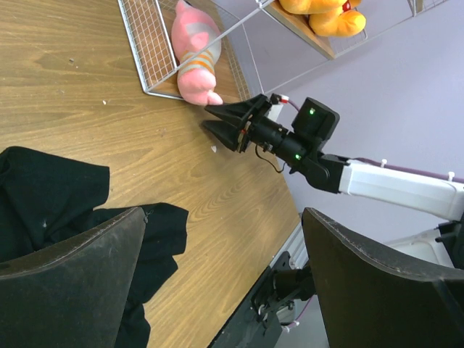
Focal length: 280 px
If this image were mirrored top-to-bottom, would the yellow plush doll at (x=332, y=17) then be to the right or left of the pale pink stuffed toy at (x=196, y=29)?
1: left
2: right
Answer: 2
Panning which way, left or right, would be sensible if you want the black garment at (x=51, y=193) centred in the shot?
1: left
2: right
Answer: 1
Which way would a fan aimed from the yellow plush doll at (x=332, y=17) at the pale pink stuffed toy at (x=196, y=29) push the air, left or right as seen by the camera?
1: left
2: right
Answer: 1
